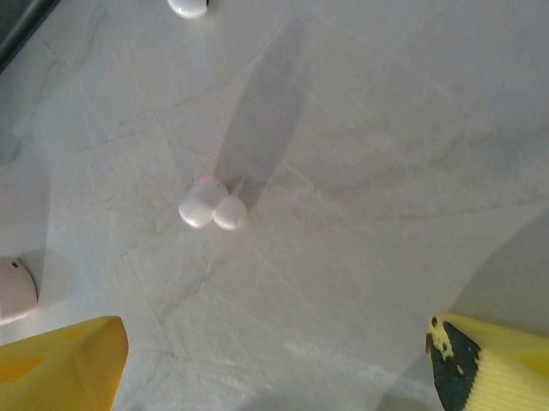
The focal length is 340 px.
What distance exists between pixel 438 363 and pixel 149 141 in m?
0.14

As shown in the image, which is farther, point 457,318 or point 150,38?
point 150,38

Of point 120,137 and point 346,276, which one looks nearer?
point 346,276

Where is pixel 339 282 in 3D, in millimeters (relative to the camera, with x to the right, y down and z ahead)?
(22, 25, 109)

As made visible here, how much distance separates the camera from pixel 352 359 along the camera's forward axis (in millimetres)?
109

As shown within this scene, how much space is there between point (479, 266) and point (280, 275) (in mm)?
63

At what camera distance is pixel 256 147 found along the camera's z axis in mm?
123

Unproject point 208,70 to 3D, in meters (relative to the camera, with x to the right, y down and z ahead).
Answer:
(-0.024, -0.053, 0.132)

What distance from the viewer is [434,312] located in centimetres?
9.3

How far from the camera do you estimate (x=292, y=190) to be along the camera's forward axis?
4.54 inches

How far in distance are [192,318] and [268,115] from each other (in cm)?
9.7

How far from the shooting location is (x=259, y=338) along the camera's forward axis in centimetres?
13.1

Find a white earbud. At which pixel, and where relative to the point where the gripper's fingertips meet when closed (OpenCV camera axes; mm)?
[213,205], offset (-22, -35, 29)

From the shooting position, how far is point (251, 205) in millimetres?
126

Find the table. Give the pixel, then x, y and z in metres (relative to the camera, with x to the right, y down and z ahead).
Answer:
(386, 128), at (0.033, -0.022, 0.095)

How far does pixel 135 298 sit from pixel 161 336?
0.086ft

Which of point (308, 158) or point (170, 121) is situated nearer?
point (308, 158)

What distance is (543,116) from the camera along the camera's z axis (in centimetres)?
7.5

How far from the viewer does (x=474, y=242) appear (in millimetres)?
86
